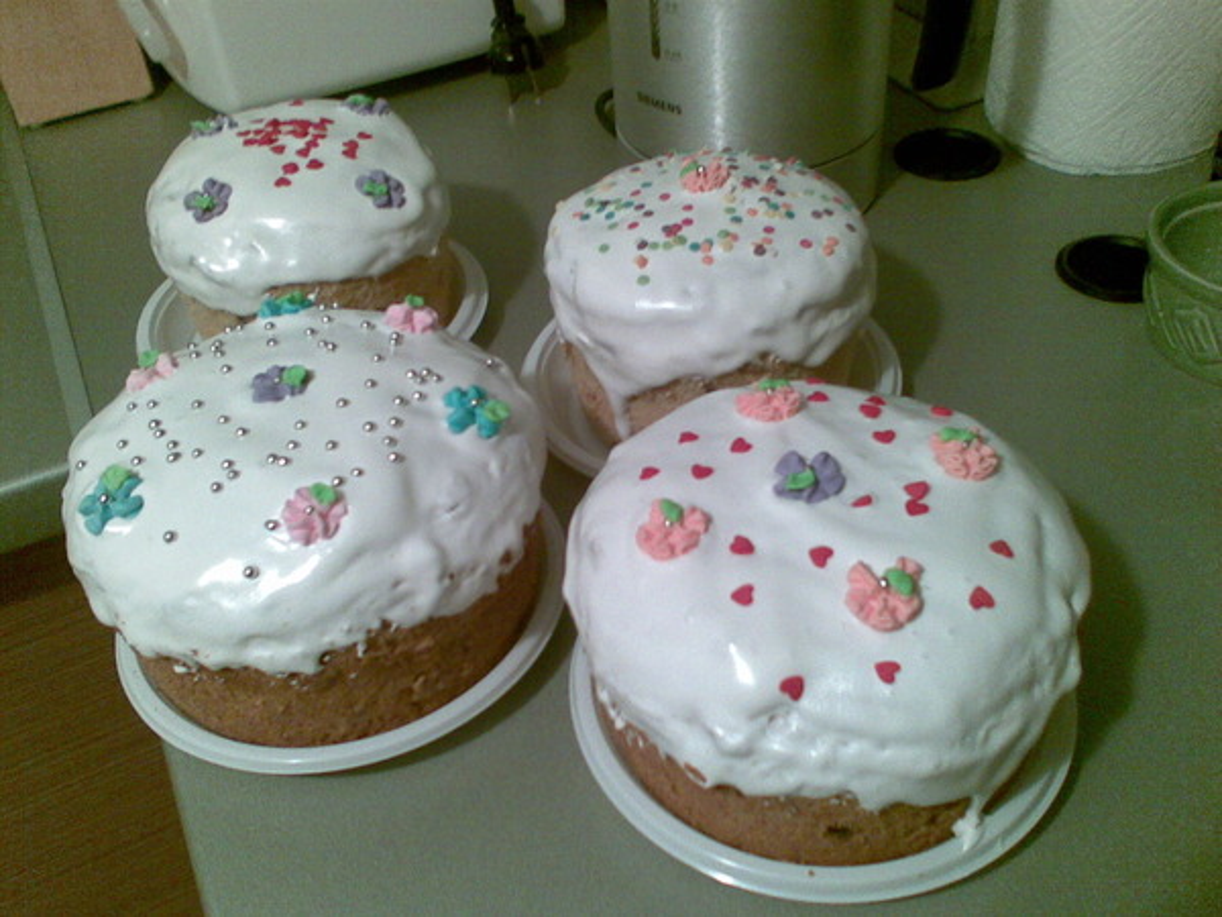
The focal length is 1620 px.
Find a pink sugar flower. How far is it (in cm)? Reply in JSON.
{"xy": [884, 594], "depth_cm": 51.3}
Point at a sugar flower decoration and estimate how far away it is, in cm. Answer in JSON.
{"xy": [671, 530], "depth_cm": 54.0}
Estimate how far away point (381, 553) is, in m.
0.558
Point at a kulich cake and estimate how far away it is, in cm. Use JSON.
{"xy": [825, 616], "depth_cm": 51.7}
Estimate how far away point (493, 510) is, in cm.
58.5
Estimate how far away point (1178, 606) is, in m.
0.630
